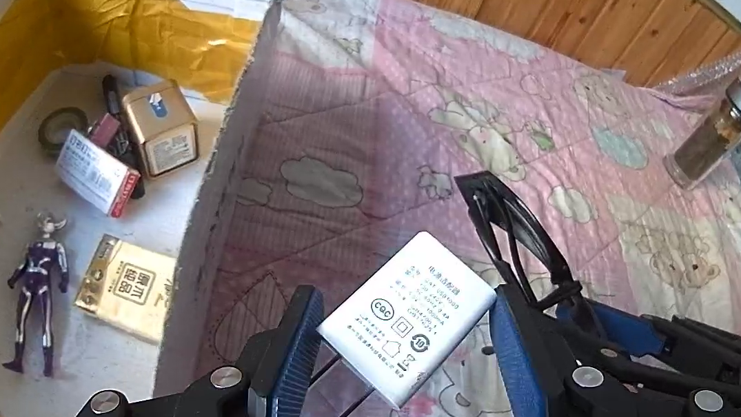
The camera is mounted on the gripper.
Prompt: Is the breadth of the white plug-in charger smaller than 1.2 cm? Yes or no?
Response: No.

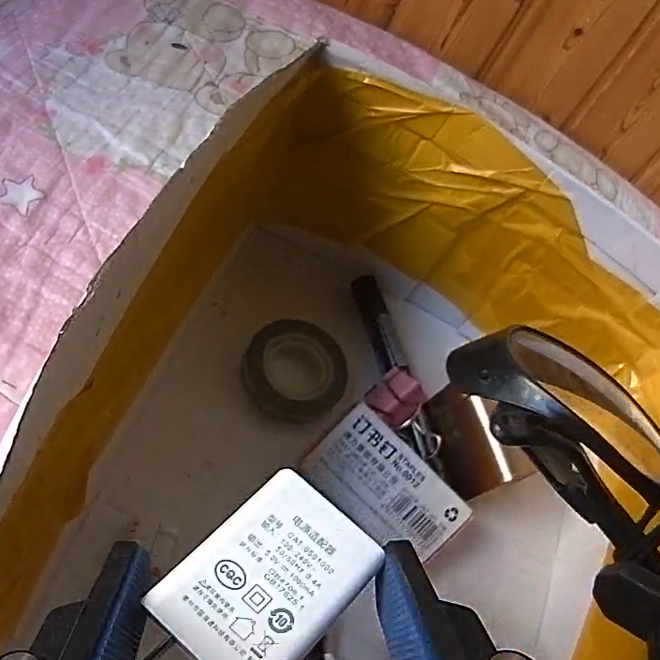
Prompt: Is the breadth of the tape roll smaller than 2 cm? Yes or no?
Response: No.

